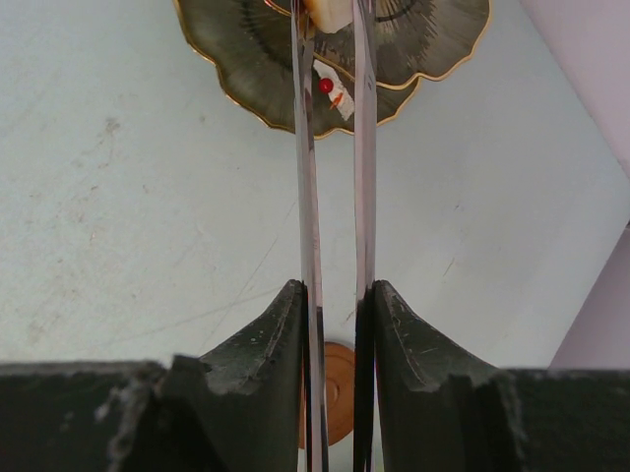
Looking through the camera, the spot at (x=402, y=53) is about 29 centimetres away.
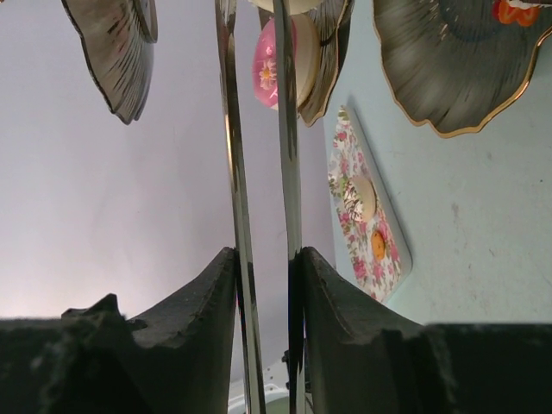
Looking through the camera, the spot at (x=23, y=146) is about 83 centimetres away.
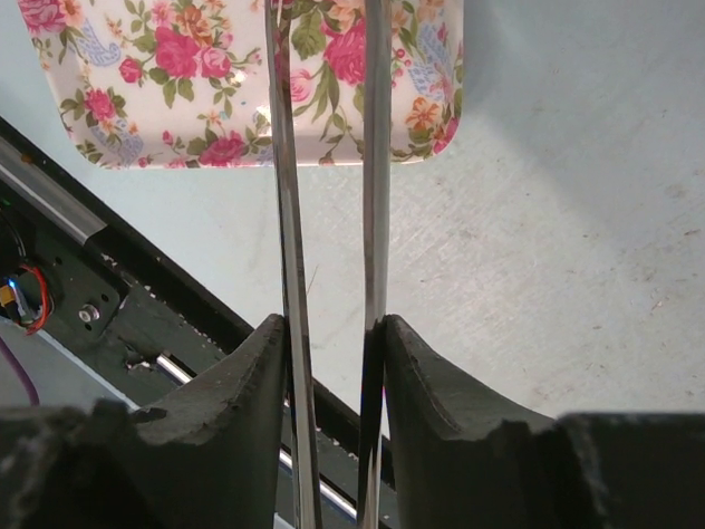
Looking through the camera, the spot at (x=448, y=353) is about 28 centimetres away.
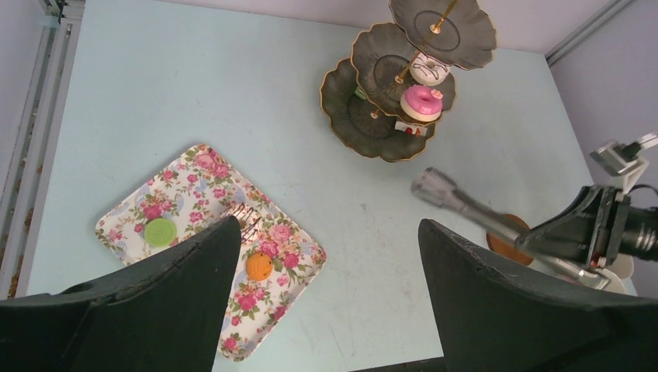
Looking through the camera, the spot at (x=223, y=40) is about 66 centimetres away.
